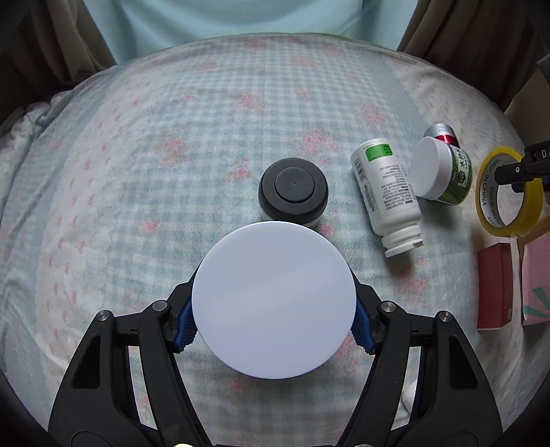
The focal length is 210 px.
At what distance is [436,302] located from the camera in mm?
160

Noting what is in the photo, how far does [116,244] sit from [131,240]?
0.02 metres

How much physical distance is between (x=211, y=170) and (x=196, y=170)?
0.057 feet

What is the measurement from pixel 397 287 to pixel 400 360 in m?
0.15

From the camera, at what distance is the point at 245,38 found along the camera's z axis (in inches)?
14.78

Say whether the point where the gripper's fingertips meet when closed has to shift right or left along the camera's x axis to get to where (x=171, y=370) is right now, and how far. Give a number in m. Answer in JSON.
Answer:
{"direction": "left", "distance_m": 0.032}

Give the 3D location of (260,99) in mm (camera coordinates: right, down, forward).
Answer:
(-20, -163, 276)

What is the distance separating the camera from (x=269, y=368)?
67 millimetres

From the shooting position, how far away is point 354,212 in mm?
203

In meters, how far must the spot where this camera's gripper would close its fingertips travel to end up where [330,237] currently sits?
0.08

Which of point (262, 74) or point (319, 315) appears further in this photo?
point (262, 74)

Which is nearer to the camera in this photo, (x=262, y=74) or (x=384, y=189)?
(x=384, y=189)

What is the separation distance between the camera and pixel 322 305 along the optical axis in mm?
80

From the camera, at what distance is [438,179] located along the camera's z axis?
170mm

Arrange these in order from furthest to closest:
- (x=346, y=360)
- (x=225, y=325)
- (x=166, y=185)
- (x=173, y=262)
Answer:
(x=166, y=185), (x=173, y=262), (x=346, y=360), (x=225, y=325)

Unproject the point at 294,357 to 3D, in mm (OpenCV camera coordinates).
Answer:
(8, 58, 70)

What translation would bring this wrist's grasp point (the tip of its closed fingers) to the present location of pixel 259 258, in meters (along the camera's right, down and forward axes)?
(-0.006, -0.015, -0.042)

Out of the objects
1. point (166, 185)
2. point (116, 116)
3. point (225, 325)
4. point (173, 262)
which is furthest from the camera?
point (116, 116)

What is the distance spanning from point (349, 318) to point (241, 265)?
0.169ft

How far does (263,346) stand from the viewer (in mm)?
72

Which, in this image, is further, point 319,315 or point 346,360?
point 346,360

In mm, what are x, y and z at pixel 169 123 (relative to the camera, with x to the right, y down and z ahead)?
(-151, -125, 257)

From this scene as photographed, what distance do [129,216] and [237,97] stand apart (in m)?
0.22

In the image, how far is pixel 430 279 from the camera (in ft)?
0.56

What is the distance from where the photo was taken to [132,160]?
230 mm

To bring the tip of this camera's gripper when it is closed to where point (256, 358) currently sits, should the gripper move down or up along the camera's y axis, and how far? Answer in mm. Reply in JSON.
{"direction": "down", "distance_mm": 24}

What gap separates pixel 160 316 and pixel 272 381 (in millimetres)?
128
